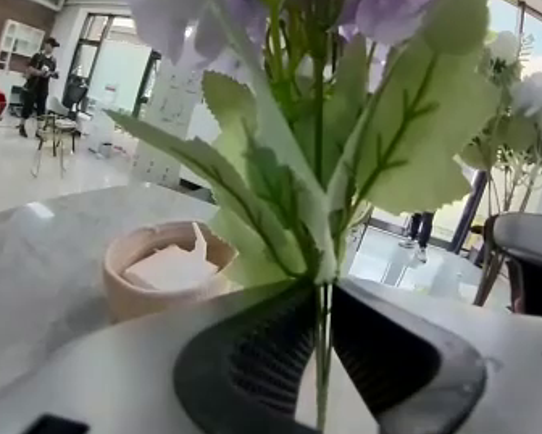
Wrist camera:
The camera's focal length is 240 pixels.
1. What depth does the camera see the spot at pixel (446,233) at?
3286 millimetres
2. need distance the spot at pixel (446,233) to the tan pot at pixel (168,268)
4115 millimetres
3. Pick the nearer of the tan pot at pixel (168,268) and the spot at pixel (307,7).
The spot at pixel (307,7)
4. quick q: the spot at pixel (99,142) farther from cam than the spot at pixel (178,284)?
Yes
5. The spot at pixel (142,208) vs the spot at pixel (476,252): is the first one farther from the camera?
No
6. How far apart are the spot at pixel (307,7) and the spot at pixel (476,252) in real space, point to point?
4313 millimetres
